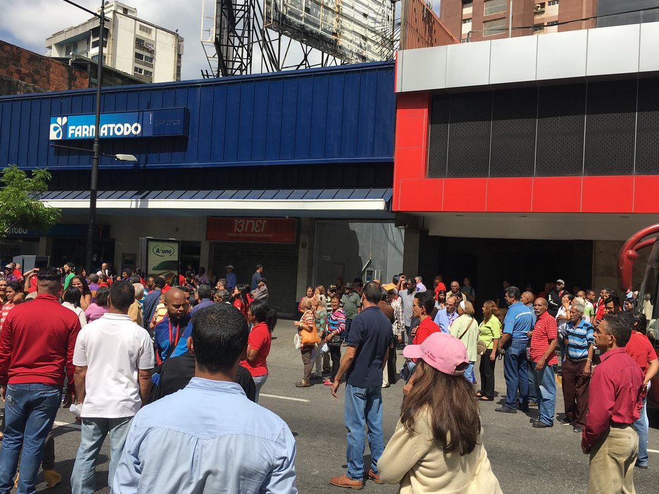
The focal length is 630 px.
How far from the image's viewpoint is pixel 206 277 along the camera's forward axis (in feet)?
68.9

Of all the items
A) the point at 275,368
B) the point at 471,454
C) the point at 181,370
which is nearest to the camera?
the point at 471,454

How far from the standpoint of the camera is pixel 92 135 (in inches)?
949

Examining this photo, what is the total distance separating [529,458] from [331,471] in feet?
8.25

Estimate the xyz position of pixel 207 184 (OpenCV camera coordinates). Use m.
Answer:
(-4.36, -2.26, 22.87)

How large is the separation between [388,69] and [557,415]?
1255 cm

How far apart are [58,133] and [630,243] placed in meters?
21.8

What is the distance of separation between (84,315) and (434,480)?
251 inches

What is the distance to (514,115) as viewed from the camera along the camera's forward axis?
17622 millimetres

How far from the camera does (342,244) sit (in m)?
23.9

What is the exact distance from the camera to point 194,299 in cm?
1102

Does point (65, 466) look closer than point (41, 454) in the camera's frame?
No

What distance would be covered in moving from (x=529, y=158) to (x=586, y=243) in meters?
4.45

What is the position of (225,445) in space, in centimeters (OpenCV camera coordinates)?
(-36, 69, 222)

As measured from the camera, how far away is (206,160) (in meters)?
22.4

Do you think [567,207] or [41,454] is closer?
[41,454]

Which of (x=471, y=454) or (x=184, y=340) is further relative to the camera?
(x=184, y=340)

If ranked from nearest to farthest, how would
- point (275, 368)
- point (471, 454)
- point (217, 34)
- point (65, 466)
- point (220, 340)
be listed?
point (220, 340)
point (471, 454)
point (65, 466)
point (275, 368)
point (217, 34)

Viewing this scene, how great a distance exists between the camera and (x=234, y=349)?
249cm

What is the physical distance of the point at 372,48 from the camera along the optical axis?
29.6 m

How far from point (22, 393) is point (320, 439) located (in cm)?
374

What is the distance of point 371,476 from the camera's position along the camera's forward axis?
6323 mm

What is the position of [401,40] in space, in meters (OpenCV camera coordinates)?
(2.12, -6.07, 18.56)
